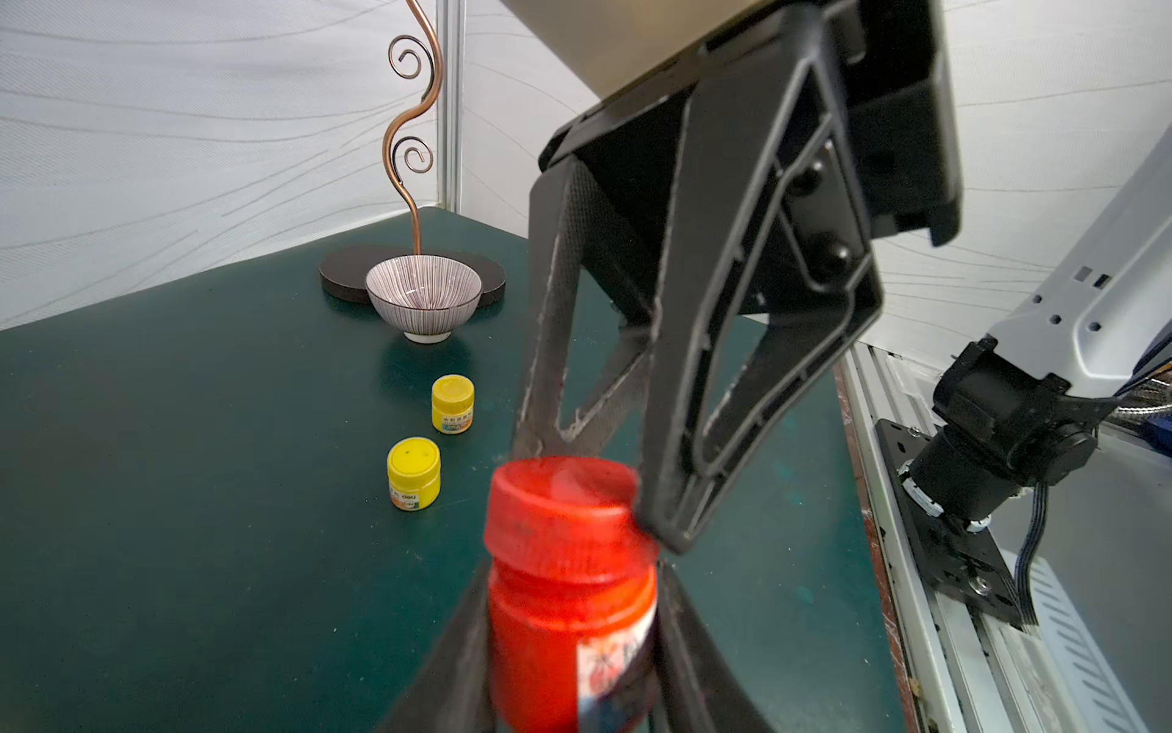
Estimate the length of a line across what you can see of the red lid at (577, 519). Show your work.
Physical size ≈ 2.7 cm
Edges: (487, 519), (633, 519)
Apparent size = 633 - 487 = 146 px
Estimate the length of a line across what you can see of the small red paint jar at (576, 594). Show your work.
Physical size ≈ 3.1 cm
Edges: (488, 594), (656, 594)
Apparent size = 656 - 488 = 168 px
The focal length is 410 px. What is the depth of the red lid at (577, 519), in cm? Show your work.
Distance from the camera = focal length * physical size / apparent size = 410 * 2.7 / 146 = 7.6 cm
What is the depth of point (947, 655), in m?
0.276
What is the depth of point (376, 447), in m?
0.317
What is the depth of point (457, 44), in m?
0.666
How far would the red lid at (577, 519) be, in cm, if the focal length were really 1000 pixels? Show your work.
Distance from the camera = focal length * physical size / apparent size = 1000 * 2.7 / 146 = 18.5 cm
